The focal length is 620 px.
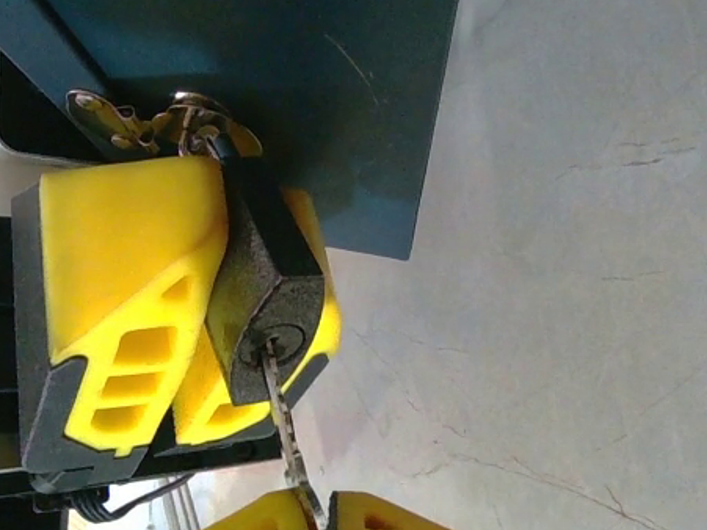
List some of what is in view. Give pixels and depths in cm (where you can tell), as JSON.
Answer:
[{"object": "thin grey metal key", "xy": [290, 428]}, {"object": "dark blocky padlock", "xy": [276, 304], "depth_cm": 8.8}]

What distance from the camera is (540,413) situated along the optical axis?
0.167 meters

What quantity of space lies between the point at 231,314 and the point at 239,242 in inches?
0.45

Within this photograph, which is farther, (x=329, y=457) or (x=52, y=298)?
(x=329, y=457)

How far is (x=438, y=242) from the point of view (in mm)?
222

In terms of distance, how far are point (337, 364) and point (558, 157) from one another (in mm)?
151

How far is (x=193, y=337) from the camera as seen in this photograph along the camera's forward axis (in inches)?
4.16

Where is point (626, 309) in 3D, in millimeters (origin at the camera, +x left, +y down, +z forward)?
(-63, 11, 146)

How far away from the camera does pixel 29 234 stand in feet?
0.357

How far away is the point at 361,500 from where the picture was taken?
3.34 inches

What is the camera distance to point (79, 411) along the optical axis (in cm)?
10.7

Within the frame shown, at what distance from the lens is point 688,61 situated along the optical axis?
14.0 cm

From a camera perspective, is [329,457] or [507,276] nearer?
[507,276]

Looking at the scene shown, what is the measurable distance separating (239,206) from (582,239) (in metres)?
0.102

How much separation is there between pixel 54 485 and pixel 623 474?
12.6cm

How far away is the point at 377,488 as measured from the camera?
240 mm

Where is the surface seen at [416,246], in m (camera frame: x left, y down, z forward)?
(-0.023, -0.007, 0.235)

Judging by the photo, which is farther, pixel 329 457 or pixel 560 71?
pixel 329 457
